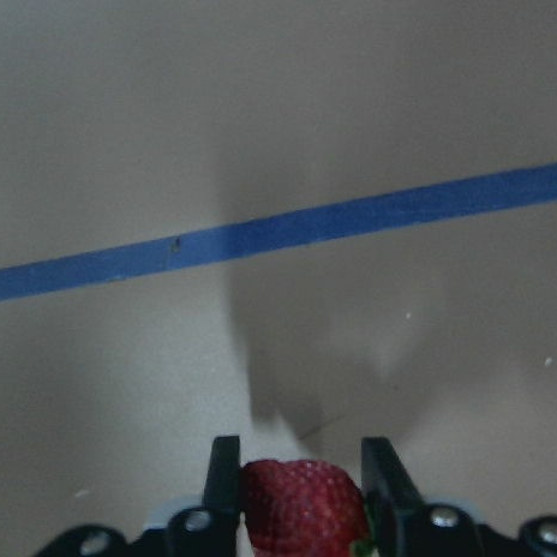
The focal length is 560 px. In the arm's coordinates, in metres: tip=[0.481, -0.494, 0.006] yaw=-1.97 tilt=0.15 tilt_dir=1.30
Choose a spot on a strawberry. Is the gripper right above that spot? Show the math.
Strawberry: pixel (304, 508)
Where the gripper would land: (302, 471)
Offset right in the picture ~ 0.003 m
Offset up in the picture ~ 0.003 m
Picture right, in the arm's axes = (cos(yaw), sin(yaw)) = (cos(-1.97), sin(-1.97)) = (-0.389, -0.921)
Picture up, in the arm's axes = (-sin(yaw), cos(yaw)) = (0.921, -0.389)
Move = offset right * picture right + offset up * picture up = 0.003 * (-0.389, -0.921) + 0.003 * (0.921, -0.389) = (0.002, -0.004) m
New position = tip + move = (0.481, -0.494) + (0.002, -0.004) = (0.483, -0.498) m
Length of the move = sqrt(0.002**2 + (-0.004)**2) = 0.004 m
Lined up (within 0.02 m)? 0.004 < 0.02, so yes
